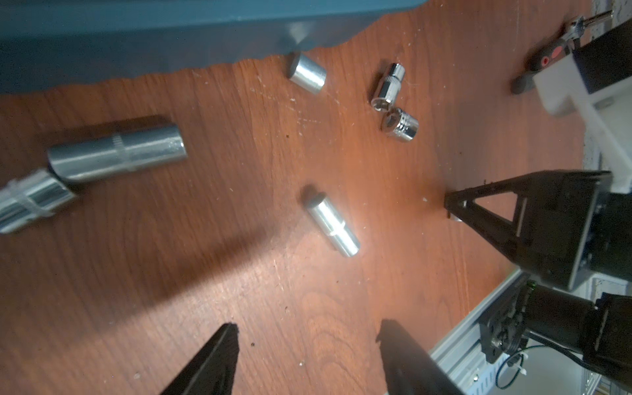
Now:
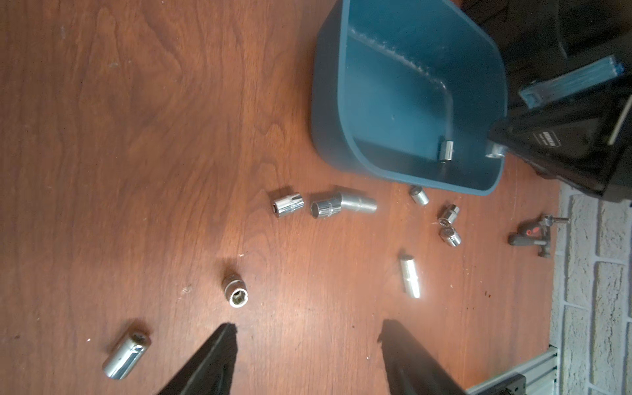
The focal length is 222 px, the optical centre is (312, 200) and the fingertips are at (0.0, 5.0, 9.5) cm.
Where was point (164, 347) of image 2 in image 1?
out of view
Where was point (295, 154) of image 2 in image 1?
out of view
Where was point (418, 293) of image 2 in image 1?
[354, 246]
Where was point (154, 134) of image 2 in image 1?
out of view
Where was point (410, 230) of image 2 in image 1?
[314, 148]
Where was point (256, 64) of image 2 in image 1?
out of view
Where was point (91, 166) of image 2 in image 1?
out of view
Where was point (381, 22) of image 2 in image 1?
out of view
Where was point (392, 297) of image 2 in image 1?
[317, 267]
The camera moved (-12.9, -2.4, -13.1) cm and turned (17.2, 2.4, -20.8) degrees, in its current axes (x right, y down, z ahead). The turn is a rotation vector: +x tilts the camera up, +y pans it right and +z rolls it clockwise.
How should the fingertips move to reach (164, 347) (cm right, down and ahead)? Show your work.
Same point in image 1: out of view, so can't triangulate
Depth by eye: about 16.3 cm
Right of the camera: about -10.9 cm
Down from the camera: about 10.2 cm
From the fingertips = (right, down, depth) - fingertips = (-10.9, 10.2, 16.3) - (0.0, 5.0, 9.5) = (-10.9, 5.2, 6.8) cm
Would the fingertips close on that exact spot? no
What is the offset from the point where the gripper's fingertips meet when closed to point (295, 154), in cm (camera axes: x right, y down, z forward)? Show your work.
Same point in image 1: out of view, so can't triangulate
Depth by eye: about 21.0 cm
Right of the camera: about -1.6 cm
Down from the camera: about -4.0 cm
From the fingertips = (right, down, depth) - fingertips = (-1.6, -4.0, 21.0) - (0.0, 5.0, 9.5) = (-1.6, -9.0, 11.5) cm
Would the fingertips close on that exact spot? no
